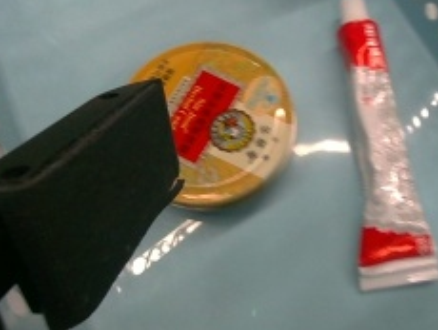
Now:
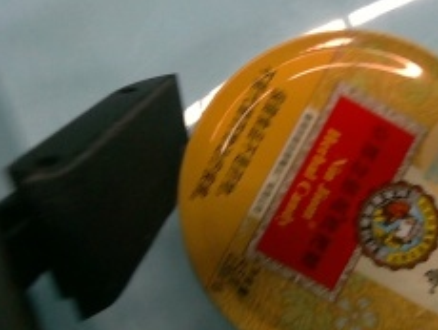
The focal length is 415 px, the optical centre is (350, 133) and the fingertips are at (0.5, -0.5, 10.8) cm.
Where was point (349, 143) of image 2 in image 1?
[206, 91]
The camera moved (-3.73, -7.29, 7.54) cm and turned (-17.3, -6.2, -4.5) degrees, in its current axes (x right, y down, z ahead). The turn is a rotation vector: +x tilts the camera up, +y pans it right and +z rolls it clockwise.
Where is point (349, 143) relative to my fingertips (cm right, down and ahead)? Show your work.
Same point in image 1: (206, 91)
Lens distortion: small
Without the rotation = (206, 91) rotated by (17.3, 6.2, 4.5) degrees = (254, -51)
Disparity in y = -51 − 143 = -194 px
Pixels from centre = -51 − 133 = -184 px
Depth = (focal length × move down − pixels from centre × move ahead) ÷ disparity = (415 × (-7.29) − (-184) × 7.54) ÷ (-194) = (-3025.35 − (-1387.36)) ÷ (-194) = -1637.99 ÷ (-194) = 8.4 cm
Right of the camera = (x − centre x) × depth ÷ focal length = (349 − 350) × 8.4 ÷ 415 = 0.0 cm
Down from the camera = (y − centre y) × depth ÷ focal length = (143 − 133) × 8.4 ÷ 415 = 0.2 cm
Offset = (right, down, depth) − fingertips = (0.0, 0.2, 8.4) − (0.5, -0.5, 10.8) = (-0.5, 0.7, -2.4) cm
Is that point where the fingertips would close? yes
